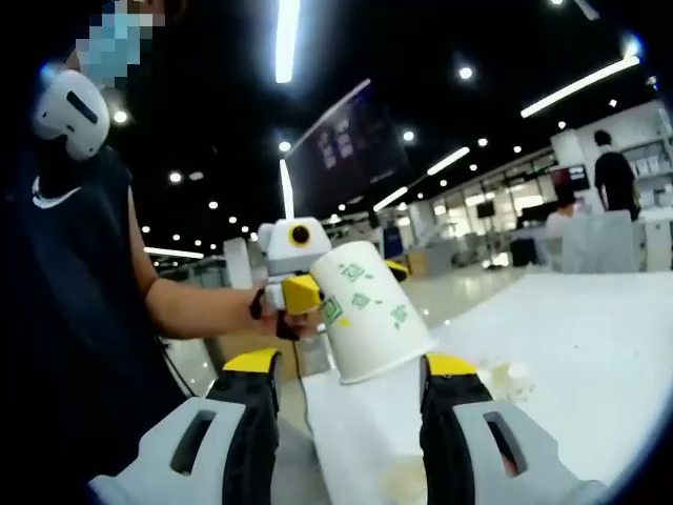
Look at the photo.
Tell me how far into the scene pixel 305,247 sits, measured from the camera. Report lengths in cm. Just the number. 25.0
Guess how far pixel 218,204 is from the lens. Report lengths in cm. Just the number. 401.3
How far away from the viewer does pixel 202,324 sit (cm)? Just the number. 28.4
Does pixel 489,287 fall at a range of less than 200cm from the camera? no
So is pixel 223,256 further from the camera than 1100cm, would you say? no
